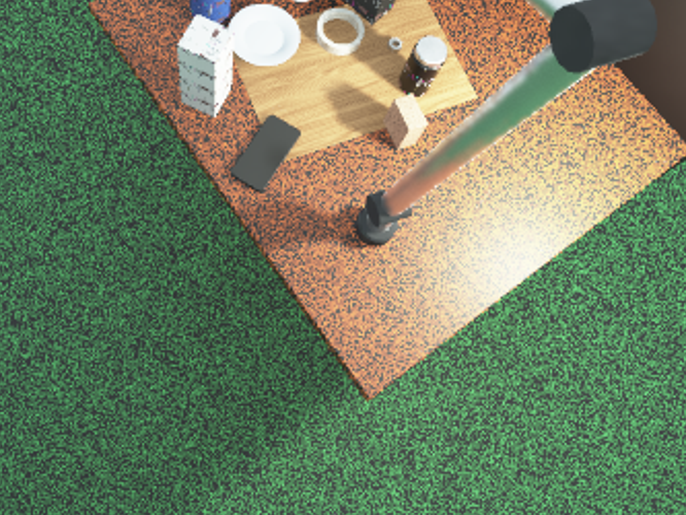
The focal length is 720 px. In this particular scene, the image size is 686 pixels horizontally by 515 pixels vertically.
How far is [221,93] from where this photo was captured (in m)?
1.282

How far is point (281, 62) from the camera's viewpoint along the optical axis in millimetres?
1360

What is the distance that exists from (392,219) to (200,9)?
556 millimetres

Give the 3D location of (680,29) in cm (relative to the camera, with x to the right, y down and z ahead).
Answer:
(62.6, -42.4, 133.5)

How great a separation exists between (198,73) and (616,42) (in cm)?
78.4

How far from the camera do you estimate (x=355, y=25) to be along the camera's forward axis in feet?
4.656

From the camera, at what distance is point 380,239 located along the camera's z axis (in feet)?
4.194

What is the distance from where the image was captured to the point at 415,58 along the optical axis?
1.300 meters

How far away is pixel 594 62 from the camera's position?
576 mm

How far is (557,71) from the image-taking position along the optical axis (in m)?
0.635

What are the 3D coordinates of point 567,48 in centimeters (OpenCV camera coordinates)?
(18.6, -17.4, 59.3)

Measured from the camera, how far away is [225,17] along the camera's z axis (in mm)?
1368

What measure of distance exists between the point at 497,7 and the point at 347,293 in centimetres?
71.3

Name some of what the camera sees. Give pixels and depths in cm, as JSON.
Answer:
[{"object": "jar", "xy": [423, 66], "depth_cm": 129.8}]
